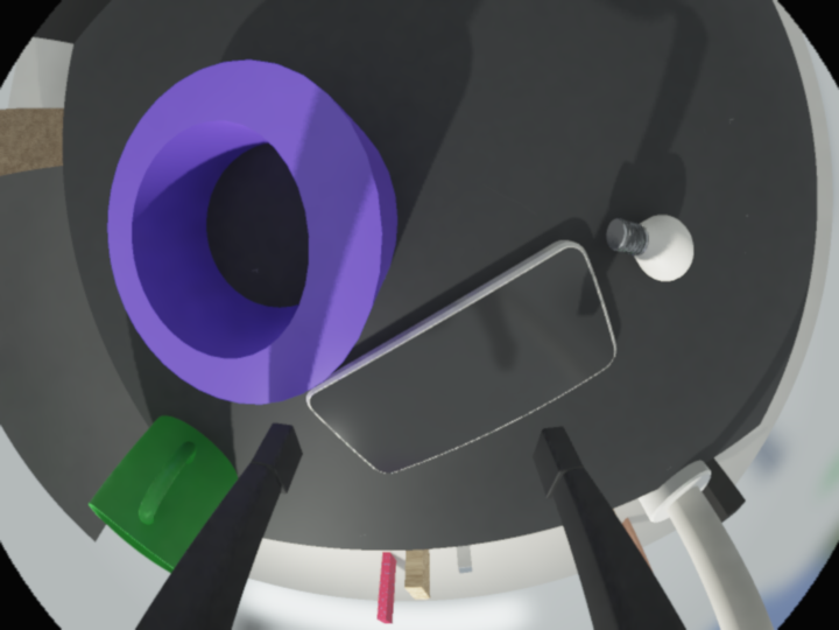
the bulb at column 654, row 245 side-to-side offset relative to the gripper ... 0.097 meters to the right
the phone at column 473, row 363 depth along approach from fingertips ... 0.034 meters
jaw alignment to the mug at column 180, row 501 ... 0.154 meters to the left, then 0.069 meters down
L/R offset from the gripper to the surface at column 514, row 107 ... 0.039 meters to the right
the roll of tape at column 180, row 256 side relative to gripper (left/right) ... left
finger alignment to the phone at column 473, row 363 ... 0.025 meters to the right, then 0.018 meters up
